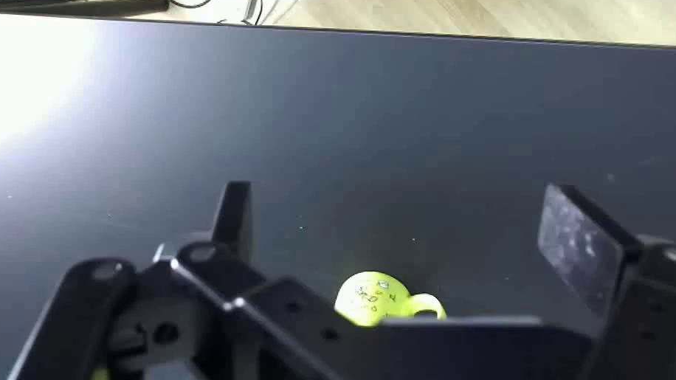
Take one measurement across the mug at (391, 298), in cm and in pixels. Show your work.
Physical span ~ 10.4 cm
Endpoints: (336, 298), (437, 298)
Apparent span = 437 - 336 = 101 px
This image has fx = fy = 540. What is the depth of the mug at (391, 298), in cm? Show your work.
Depth = focal length * physical span / apparent span = 540 * 10.4 / 101 = 55.6 cm
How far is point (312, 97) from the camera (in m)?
0.549
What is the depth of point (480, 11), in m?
1.246
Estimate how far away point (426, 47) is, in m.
0.507
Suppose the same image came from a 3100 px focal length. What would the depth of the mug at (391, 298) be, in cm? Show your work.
Depth = focal length * physical span / apparent span = 3100 * 10.4 / 101 = 319.2 cm
